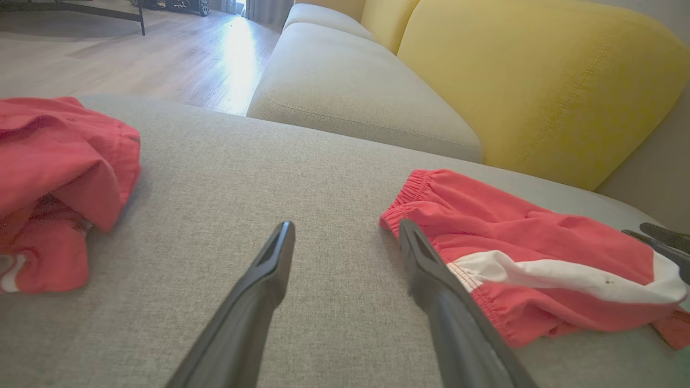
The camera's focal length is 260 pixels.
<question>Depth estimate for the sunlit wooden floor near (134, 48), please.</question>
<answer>142.1 centimeters</answer>
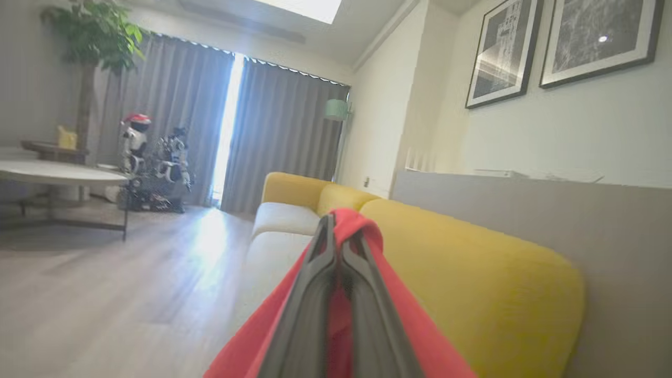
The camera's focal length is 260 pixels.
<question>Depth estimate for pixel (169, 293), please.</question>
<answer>130.6 centimeters</answer>
